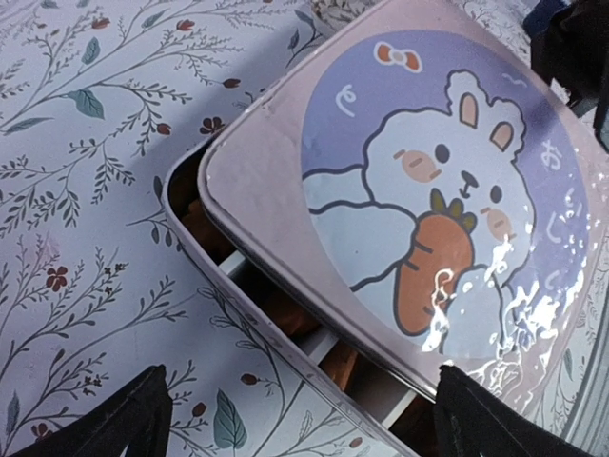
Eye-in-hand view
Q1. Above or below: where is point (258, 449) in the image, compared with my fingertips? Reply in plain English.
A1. In the image, point (258, 449) is below the fingertips.

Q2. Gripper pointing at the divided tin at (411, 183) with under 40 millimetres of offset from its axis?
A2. No

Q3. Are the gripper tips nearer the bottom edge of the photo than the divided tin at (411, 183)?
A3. Yes.

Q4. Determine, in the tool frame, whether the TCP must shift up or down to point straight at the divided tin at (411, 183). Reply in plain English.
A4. Shift up.

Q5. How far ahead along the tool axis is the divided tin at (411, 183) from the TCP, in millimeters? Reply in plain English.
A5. Still 55 millimetres.

